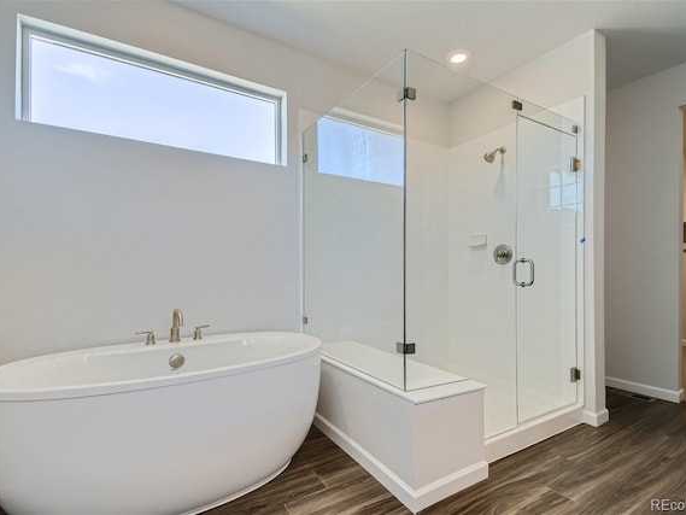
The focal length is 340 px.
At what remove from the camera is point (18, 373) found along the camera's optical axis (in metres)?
1.50

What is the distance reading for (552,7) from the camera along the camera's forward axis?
6.94ft

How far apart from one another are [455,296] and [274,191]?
1.92 m

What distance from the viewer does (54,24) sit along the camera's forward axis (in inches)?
72.8

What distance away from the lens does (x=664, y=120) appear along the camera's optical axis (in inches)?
109

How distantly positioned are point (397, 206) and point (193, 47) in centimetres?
170

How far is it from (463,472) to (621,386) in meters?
2.31

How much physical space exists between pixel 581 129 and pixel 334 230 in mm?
1885

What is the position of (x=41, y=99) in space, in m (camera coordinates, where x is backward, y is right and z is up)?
(-1.88, -1.68, 0.88)

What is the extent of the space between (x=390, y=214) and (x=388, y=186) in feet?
0.67

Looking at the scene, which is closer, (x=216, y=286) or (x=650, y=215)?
(x=216, y=286)

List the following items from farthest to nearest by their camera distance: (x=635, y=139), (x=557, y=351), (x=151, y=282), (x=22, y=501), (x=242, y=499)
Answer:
1. (x=635, y=139)
2. (x=557, y=351)
3. (x=151, y=282)
4. (x=242, y=499)
5. (x=22, y=501)

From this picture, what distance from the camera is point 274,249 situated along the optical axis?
2464 millimetres

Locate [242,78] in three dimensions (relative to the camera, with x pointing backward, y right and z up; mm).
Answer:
(-2393, -708, 1261)

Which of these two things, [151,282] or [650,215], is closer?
[151,282]

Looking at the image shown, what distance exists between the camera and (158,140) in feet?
7.13

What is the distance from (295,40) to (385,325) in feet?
7.01

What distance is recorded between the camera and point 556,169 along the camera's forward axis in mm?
2511

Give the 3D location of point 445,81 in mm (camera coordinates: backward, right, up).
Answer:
(-2842, 858, 1476)

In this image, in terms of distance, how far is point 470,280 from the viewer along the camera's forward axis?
310cm

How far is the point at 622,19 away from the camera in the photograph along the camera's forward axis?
2.21m

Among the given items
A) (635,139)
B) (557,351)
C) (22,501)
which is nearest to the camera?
(22,501)
